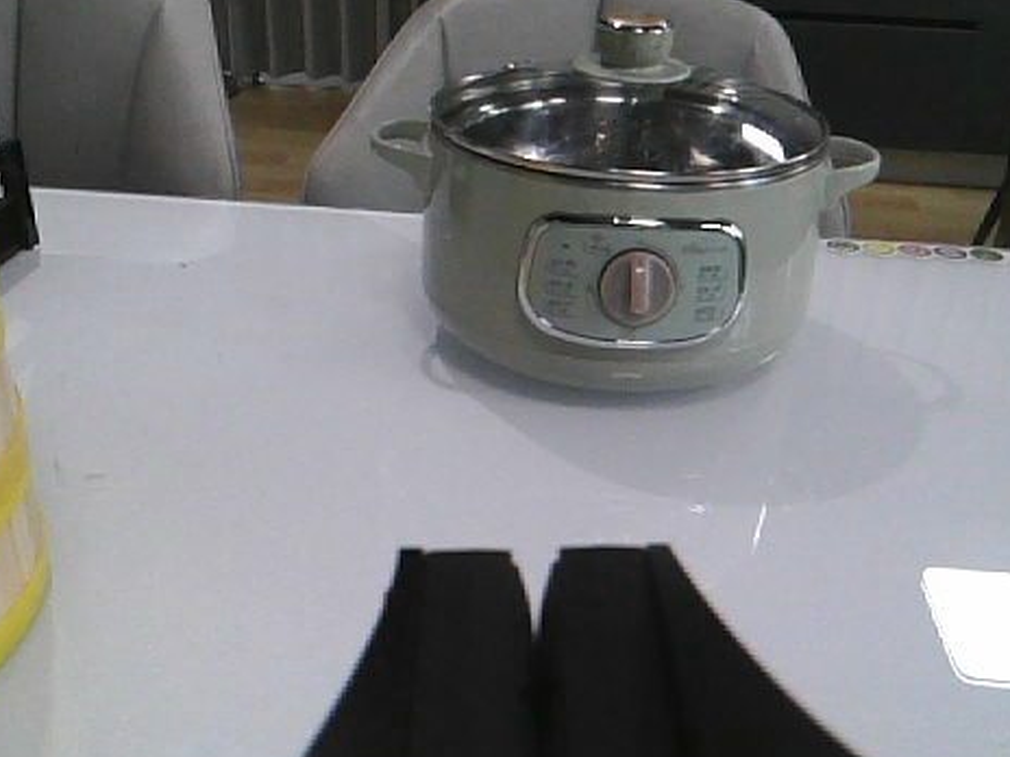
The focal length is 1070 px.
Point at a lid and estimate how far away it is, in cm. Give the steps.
Location: (475, 114)
Opposite edges: (431, 121), (825, 129)
Size in the image = sqrt((825 - 431)^2 + (129 - 121)^2) = 394 px
True size: about 23.2 cm
Depth = focal length * true size / size in the image = 1070 * 23.2 / 394 = 63.0 cm
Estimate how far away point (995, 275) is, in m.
0.82
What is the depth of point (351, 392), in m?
0.62
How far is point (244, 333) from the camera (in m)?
0.68
